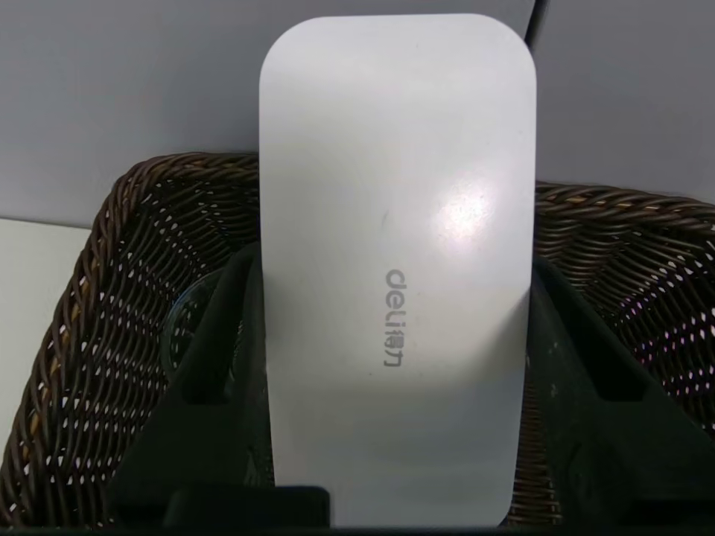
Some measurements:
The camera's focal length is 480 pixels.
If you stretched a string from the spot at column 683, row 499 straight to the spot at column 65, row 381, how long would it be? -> Just about 21.2 cm.
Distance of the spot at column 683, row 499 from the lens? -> About 6.4 cm.
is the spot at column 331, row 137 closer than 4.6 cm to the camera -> no
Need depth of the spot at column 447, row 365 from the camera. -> 11.4 cm, roughly.
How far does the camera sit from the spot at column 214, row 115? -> Close to 22.1 cm.
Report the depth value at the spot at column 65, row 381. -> Approximately 19.7 cm.
